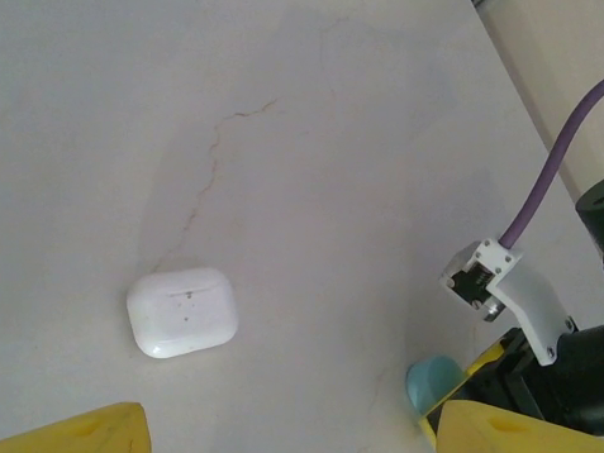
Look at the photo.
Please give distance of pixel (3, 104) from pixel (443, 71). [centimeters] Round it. roughly 46 centimeters
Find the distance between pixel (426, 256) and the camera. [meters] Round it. roughly 0.42 meters
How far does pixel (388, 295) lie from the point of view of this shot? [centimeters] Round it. roughly 37 centimeters
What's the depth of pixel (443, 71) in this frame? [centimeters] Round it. roughly 57 centimeters
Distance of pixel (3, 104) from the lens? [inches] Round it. roughly 11 inches
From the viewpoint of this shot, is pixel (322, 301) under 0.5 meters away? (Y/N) Y
